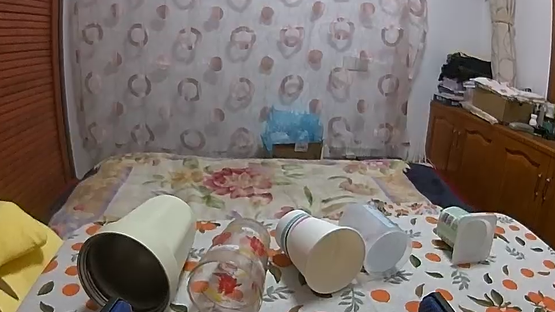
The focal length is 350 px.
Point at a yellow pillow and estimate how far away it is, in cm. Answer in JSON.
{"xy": [4, 232], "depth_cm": 46.5}
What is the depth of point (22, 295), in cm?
45.8
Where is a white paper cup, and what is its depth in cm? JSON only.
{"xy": [328, 252], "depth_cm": 32.3}
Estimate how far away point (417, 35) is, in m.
2.015
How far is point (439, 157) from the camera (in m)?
2.207
